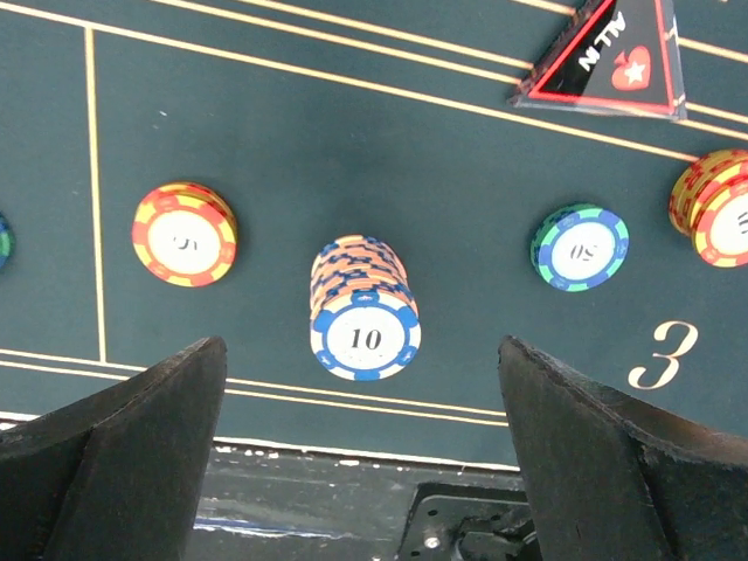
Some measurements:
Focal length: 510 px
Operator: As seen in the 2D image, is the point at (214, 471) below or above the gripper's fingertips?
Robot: In the 2D image, the point at (214, 471) is below the gripper's fingertips.
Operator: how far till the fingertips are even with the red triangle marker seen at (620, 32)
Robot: That'd be 10.7 centimetres.
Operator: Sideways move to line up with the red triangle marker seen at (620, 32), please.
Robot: 9.3 centimetres to the right, approximately.
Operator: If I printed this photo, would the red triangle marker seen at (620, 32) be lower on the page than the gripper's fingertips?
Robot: No.
